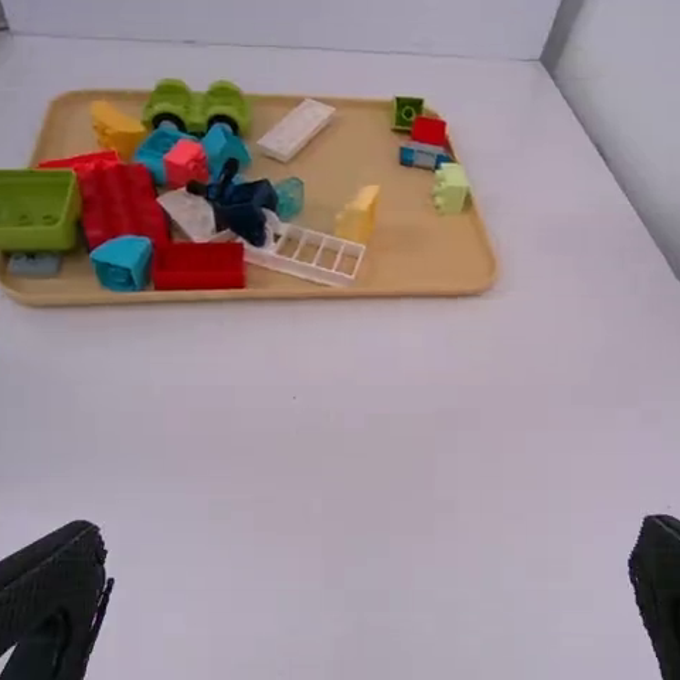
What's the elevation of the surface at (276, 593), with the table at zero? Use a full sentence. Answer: Relative to the table, the height of the surface at (276, 593) is 0.0 centimeters.
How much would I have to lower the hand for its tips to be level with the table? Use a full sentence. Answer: The fingertips are 22.8 centimeters off the table.
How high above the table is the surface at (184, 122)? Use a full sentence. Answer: Measured up from the table, the surface at (184, 122) is at 2.3 centimeters.
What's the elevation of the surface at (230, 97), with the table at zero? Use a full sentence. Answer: The surface at (230, 97) is 2.9 centimeters above the table.
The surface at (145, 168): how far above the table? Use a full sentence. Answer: Measured up from the table, the surface at (145, 168) is at 3.1 centimeters.
